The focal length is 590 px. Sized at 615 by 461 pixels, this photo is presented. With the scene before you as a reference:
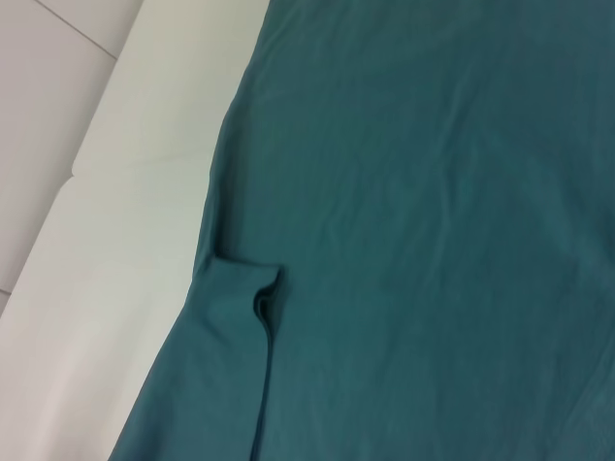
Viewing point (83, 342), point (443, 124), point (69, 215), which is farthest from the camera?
point (69, 215)

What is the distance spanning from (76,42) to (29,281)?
365mm

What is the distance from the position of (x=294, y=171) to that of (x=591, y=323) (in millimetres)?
277

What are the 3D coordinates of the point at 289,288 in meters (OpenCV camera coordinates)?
(-0.014, 0.044, 0.442)

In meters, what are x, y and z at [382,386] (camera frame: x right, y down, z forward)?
(0.045, 0.094, 0.352)

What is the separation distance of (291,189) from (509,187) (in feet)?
0.64

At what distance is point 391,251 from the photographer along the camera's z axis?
1.291ft

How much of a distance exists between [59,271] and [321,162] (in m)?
0.41

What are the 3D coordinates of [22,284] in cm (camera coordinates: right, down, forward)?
(-37.1, 7.1, 77.8)

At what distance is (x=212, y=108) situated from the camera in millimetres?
649

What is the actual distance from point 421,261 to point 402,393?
0.08 meters

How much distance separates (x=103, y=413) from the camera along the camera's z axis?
53.0cm

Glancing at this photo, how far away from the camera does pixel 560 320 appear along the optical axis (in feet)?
0.99

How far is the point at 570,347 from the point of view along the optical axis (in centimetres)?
29.2

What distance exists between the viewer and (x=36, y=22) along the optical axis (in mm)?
841

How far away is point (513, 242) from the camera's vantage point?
1.109 feet

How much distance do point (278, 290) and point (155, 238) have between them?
0.691 ft

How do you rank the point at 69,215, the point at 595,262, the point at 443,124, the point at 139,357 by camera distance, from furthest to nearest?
1. the point at 69,215
2. the point at 139,357
3. the point at 443,124
4. the point at 595,262

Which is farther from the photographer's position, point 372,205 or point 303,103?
point 303,103

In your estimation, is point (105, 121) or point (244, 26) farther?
point (105, 121)

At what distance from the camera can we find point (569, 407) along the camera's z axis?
0.28 metres

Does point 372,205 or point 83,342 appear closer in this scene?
point 372,205

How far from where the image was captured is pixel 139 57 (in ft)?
2.83
